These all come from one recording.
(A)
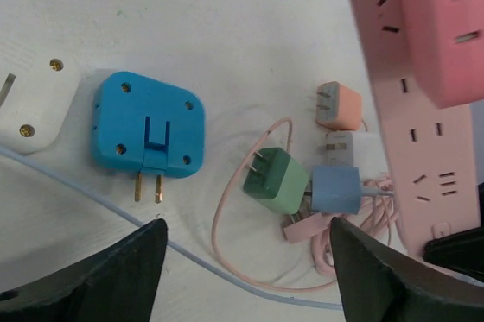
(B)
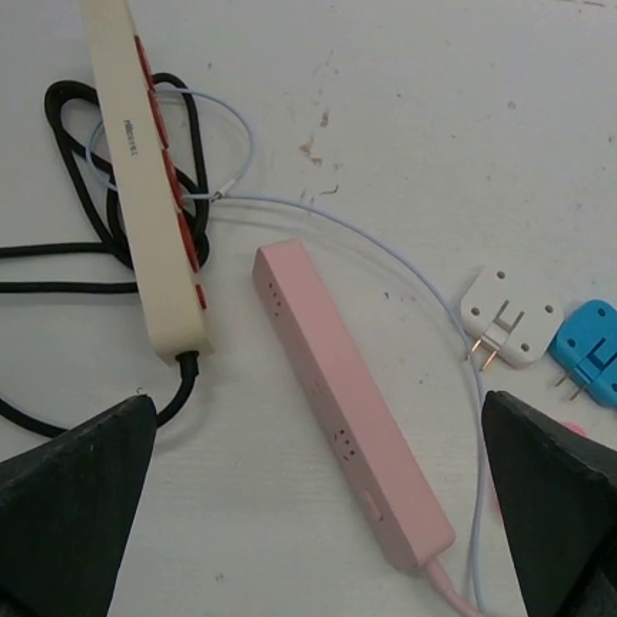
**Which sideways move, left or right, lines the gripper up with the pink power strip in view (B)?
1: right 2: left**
1

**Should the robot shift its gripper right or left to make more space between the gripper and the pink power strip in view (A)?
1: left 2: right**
1

